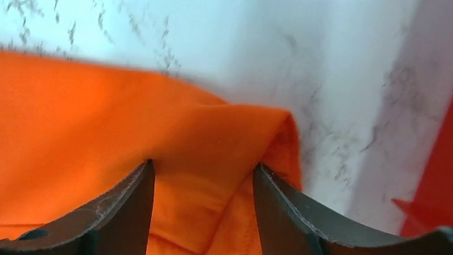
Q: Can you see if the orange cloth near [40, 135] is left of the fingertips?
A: Yes
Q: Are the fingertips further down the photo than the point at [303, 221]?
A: No
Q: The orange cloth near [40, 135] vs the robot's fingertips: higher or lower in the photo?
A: Higher
